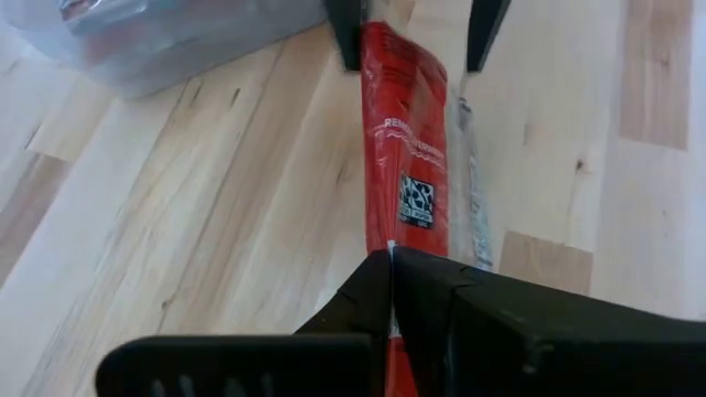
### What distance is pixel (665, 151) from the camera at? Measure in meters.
0.211

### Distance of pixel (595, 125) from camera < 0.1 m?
no

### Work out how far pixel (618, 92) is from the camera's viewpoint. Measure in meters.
0.226

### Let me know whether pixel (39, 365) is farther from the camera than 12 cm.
yes

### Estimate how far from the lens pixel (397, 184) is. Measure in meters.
0.127

